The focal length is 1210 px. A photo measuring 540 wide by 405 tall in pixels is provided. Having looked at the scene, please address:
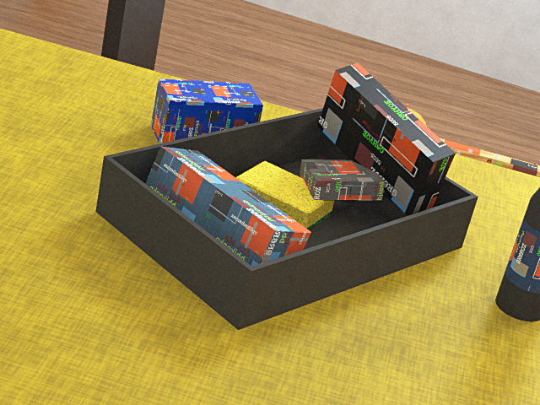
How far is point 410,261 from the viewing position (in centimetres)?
145.4

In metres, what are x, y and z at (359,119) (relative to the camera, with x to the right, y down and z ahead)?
(0.111, -0.104, 1.512)

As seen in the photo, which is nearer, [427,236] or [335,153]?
[427,236]

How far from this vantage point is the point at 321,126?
157.6 cm

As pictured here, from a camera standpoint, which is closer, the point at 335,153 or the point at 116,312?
the point at 116,312

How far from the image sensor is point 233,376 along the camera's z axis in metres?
1.204

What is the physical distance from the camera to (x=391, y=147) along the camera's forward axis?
148.0cm

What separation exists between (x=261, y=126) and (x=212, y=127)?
0.086 meters

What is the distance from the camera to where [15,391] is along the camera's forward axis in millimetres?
1121

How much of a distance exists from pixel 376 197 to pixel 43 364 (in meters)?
0.512

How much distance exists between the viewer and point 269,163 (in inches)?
60.86

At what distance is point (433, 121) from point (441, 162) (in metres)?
2.311

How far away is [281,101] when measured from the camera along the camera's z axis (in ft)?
11.916

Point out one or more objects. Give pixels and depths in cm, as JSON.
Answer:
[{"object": "box", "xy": [341, 180], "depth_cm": 148.0}]

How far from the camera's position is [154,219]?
4.407ft

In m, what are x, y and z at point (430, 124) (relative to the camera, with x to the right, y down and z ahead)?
(0.492, -0.239, 3.704)

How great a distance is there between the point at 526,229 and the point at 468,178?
1.127 feet

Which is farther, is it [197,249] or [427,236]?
[427,236]
